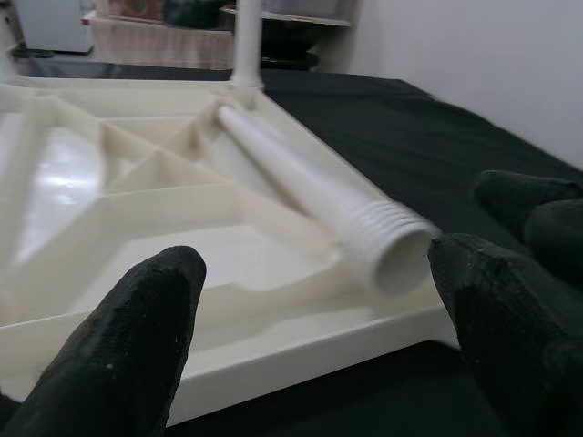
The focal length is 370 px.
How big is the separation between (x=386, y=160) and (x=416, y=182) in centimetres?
6.0

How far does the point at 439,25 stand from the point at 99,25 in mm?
876

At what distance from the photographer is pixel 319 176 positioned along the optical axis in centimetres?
27.5

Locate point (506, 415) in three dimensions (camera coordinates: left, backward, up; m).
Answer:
(-0.039, -0.067, -0.036)

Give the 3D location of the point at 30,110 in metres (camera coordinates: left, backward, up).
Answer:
(0.279, -0.390, 0.112)

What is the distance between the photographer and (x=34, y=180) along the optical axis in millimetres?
298

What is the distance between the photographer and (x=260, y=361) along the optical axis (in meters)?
0.163

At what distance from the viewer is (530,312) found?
6.3cm

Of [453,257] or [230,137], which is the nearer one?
[453,257]

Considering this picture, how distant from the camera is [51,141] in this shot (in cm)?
35.8

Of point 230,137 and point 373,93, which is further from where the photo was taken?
point 373,93

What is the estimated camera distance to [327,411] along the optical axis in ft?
0.584

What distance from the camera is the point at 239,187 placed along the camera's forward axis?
0.290 m

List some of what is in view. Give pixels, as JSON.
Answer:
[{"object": "loose leg", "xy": [310, 195]}]

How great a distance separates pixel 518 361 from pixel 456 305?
0.020 meters

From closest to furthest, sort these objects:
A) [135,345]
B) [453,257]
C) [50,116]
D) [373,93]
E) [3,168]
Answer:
1. [135,345]
2. [453,257]
3. [3,168]
4. [50,116]
5. [373,93]

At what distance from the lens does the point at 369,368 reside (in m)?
0.200

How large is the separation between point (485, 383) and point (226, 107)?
0.451 meters
